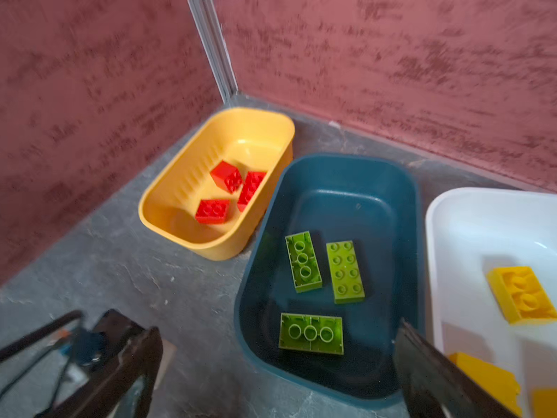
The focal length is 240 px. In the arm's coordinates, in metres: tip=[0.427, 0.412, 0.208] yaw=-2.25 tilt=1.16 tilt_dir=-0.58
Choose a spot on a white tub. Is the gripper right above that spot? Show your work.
White tub: at (490, 227)
Going straight down, the gripper lands at: (305, 376)
Gap right in the image ≈ 0.222 m
Gap up in the image ≈ 0.133 m
Image right, in the arm's axes = (cos(yaw), sin(yaw)) = (cos(-2.25), sin(-2.25)) = (-0.628, -0.778)
Image up, in the arm's axes = (-sin(yaw), cos(yaw)) = (0.778, -0.628)
Move = gap right · image right + gap up · image up = 0.222 · (-0.628, -0.778) + 0.133 · (0.778, -0.628) = (-0.036, -0.256) m
New position = tip + move = (0.427, 0.412) + (-0.036, -0.256) = (0.391, 0.156) m
Distance to move = √((-0.036)² + (-0.256)²) = 0.259 m
Lined up (within 0.02 m)? 0.259 ≥ 0.02, so no
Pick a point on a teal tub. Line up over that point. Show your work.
Teal tub: at (343, 198)
Going straight down, the gripper lands at: (305, 376)
Gap right in the image ≈ 0.069 m
Gap up in the image ≈ 0.205 m
Image right, in the arm's axes = (cos(yaw), sin(yaw)) = (cos(-2.25), sin(-2.25)) = (-0.628, -0.778)
Image up, in the arm's axes = (-sin(yaw), cos(yaw)) = (0.778, -0.628)
Move = gap right · image right + gap up · image up = 0.069 · (-0.628, -0.778) + 0.205 · (0.778, -0.628) = (0.116, -0.182) m
New position = tip + move = (0.427, 0.412) + (0.116, -0.182) = (0.543, 0.230) m
Distance to move = √(0.116² + (-0.182)²) = 0.216 m
Lined up to begin with (within 0.02 m)? 0.216 ≥ 0.02, so no
